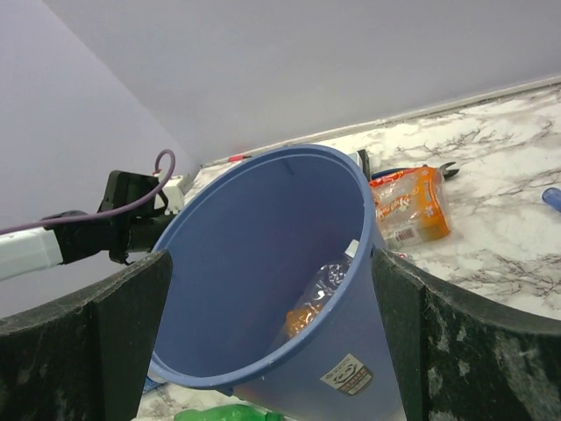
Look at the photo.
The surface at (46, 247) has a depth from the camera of 42.7 centimeters.
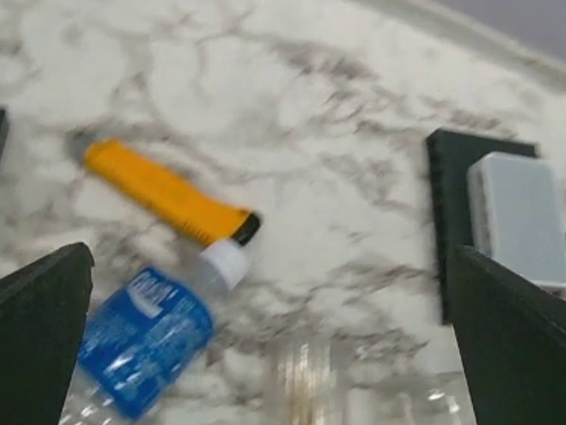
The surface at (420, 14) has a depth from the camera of 56.3 centimeters.
